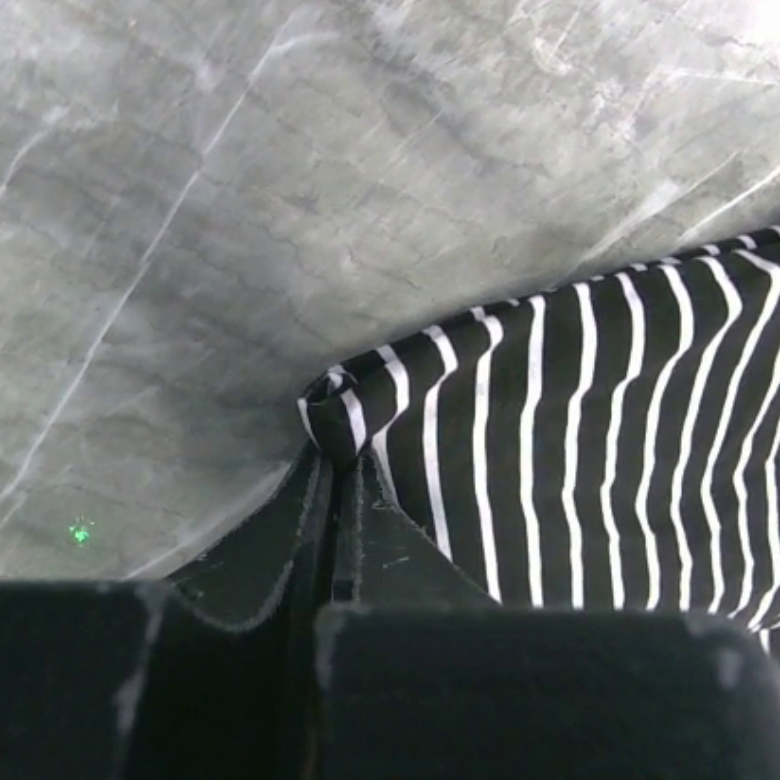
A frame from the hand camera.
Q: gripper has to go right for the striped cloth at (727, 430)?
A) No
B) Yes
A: B)
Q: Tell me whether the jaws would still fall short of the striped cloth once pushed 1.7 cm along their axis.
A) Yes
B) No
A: A)
